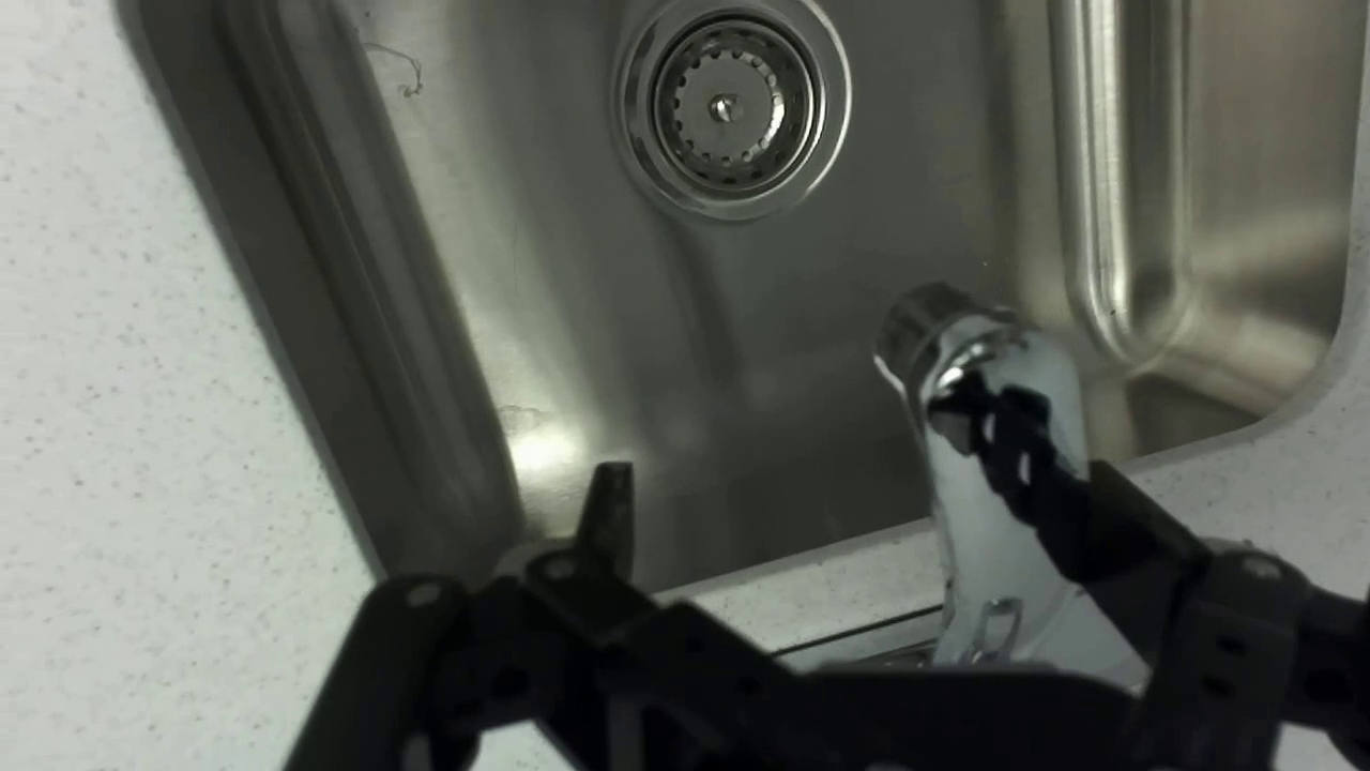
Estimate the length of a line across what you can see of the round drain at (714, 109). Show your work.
Real size ~ 12.2 cm
Endpoints: (620, 109), (848, 109)
Size in the image = 848 - 620 = 228 px
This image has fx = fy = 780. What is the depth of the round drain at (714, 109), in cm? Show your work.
Distance = focal length * real size / size in the image = 780 * 12.2 / 228 = 41.7 cm
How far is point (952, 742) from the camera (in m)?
0.085
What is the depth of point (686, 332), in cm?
43.5
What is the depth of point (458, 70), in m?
0.371
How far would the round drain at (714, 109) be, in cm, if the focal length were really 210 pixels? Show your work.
Distance = focal length * real size / size in the image = 210 * 12.2 / 228 = 11.2 cm
